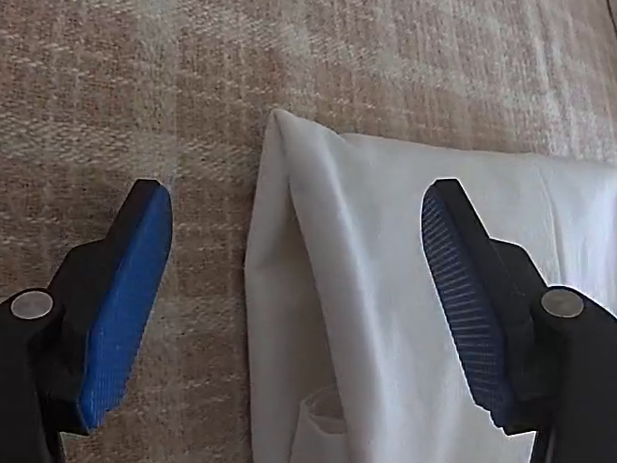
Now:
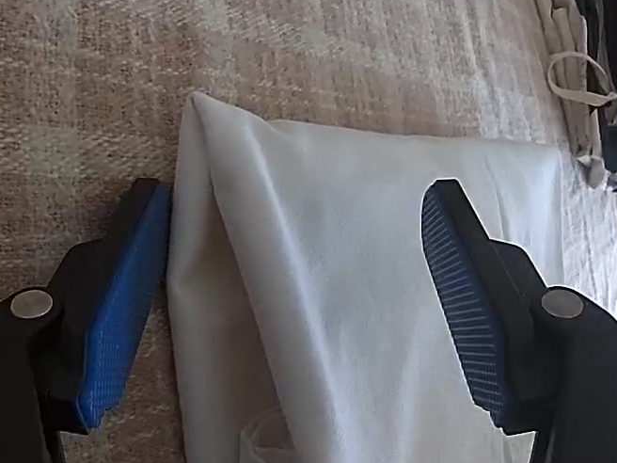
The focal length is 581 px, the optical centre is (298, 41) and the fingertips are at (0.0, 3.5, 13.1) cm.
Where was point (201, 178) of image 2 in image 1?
[280, 180]
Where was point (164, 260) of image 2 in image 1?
[240, 250]
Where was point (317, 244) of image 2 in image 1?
[376, 242]
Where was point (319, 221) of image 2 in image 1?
[379, 222]
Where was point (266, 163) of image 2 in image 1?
[336, 170]
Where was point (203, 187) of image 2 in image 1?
[281, 188]
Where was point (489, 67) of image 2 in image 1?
[561, 87]
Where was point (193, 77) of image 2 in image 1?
[277, 95]
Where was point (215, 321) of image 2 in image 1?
[286, 302]
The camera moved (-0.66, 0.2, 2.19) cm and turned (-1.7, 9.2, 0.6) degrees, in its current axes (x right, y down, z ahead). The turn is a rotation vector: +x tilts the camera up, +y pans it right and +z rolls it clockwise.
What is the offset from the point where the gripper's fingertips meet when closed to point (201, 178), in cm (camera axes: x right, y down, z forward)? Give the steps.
Match in image 1: (280, 180)
Lens distortion: too large to triangulate
Estimated depth ≈ 12.0 cm
Right of the camera = (x − centre x) × depth / focal length = (201 − 298) × 12.0 / 581 = -2.0 cm
Down from the camera = (y − centre y) × depth / focal length = (178 − 41) × 12.0 / 581 = 2.8 cm
Offset = (right, down, depth) − fingertips = (-2.0, 2.8, 12.0) − (0.0, 3.5, 13.1) = (-2.0, -0.7, -1.1) cm
If I closed now, would that point be between the fingertips? maybe
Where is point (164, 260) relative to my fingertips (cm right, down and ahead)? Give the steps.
Match in image 1: (240, 250)
Lens distortion: too large to triangulate
Estimated depth ≈ 11.1 cm
Right of the camera ≈ -2.8 cm
Down from the camera ≈ 4.5 cm
Offset = (right, down, depth) − fingertips = (-2.8, 4.5, 11.1) − (0.0, 3.5, 13.1) = (-2.8, 1.0, -2.0) cm
If I closed now, would that point be between the fingertips? maybe
